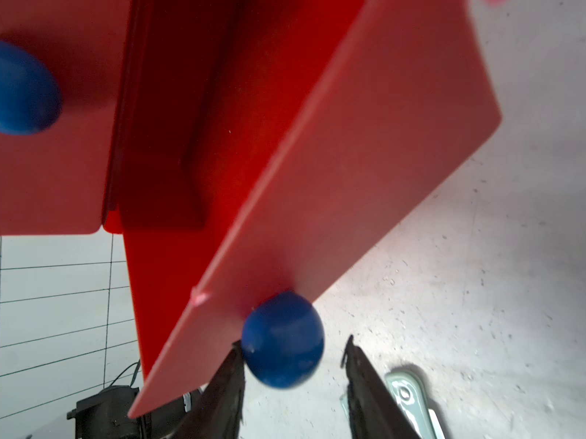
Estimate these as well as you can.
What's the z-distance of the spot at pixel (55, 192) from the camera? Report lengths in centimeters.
Approximately 14.0cm.
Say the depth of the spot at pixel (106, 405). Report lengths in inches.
13.1in.
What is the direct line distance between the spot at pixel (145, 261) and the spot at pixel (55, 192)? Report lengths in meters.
Best guess: 0.062m.
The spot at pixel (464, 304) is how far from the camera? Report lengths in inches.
That's 5.5in.
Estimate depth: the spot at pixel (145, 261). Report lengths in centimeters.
17.5cm, roughly.
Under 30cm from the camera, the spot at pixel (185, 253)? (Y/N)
Y
